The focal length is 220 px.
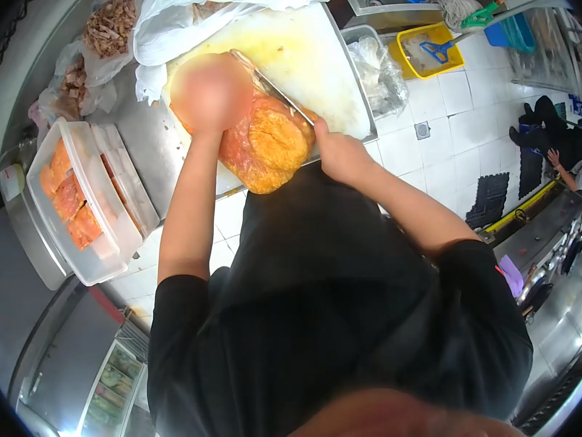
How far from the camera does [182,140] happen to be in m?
0.44

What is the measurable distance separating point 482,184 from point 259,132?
6.510 ft

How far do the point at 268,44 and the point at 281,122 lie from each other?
0.608 feet

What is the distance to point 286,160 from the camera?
1.236 ft

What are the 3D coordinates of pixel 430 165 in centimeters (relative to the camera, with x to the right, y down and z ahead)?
(98.3, -36.4, 132.4)

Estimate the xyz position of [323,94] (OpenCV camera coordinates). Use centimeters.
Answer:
(6.4, -24.5, 39.1)

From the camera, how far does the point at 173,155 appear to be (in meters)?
0.47

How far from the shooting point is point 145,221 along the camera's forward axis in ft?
1.54

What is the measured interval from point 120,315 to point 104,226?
2532 millimetres

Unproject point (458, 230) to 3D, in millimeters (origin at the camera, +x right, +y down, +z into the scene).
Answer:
(247, 21, 263)

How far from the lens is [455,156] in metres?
1.27

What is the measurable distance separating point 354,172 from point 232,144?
0.22 metres

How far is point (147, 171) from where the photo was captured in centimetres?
48.6

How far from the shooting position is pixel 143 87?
0.36 meters

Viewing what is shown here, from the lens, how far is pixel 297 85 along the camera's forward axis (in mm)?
386

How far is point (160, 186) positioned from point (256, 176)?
11.47 inches

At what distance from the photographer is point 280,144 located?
365mm

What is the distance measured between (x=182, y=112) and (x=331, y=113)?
11.30 inches
